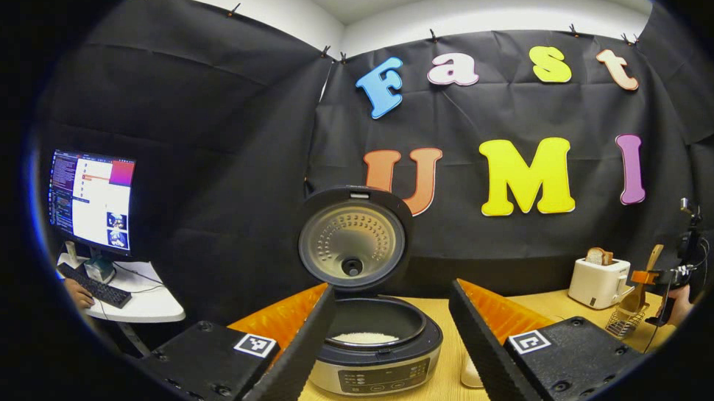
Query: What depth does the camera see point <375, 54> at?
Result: 1.057 meters
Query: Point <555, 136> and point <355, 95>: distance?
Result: 0.960 meters
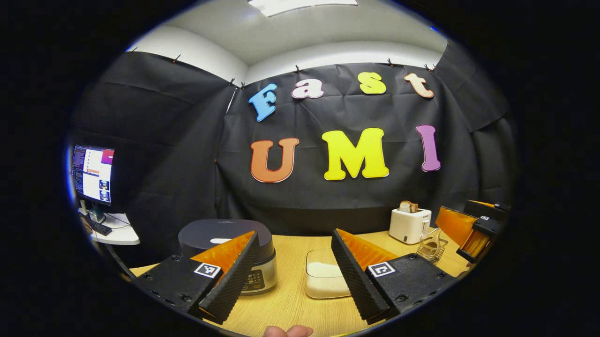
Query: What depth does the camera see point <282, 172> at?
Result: 0.849 meters
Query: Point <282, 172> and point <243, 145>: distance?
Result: 0.394 meters
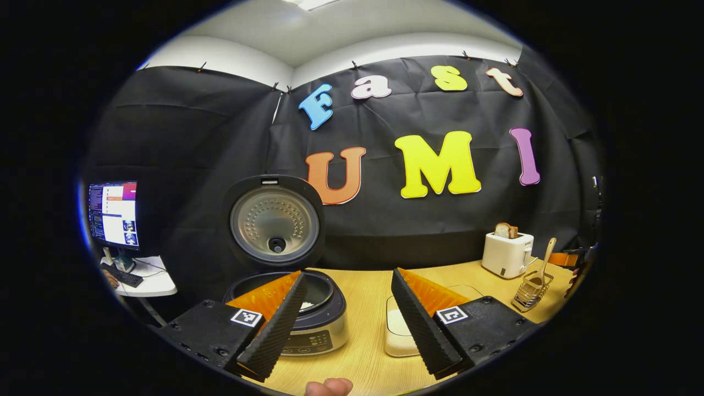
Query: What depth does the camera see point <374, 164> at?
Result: 0.759 meters
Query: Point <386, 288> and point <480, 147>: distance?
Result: 0.727 meters
